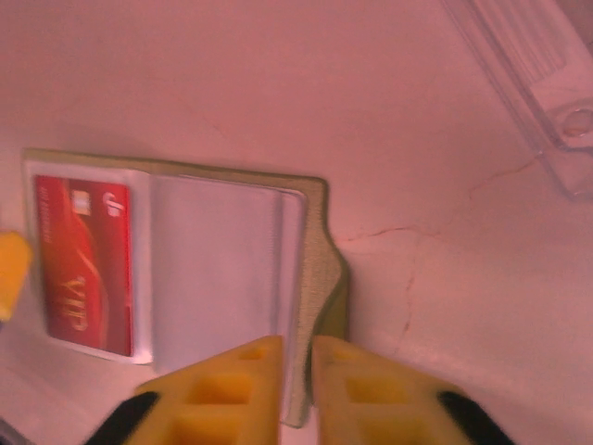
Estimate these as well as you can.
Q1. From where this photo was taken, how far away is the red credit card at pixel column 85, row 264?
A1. It's roughly 0.179 metres from the lens.

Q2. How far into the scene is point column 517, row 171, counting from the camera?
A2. 0.104 metres, roughly.

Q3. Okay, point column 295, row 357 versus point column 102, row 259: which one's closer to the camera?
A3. point column 295, row 357

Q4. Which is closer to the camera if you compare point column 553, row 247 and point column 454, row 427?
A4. Going with point column 454, row 427.

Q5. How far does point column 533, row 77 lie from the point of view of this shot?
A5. I'd say 0.099 metres.

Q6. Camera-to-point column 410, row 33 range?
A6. About 0.112 metres.

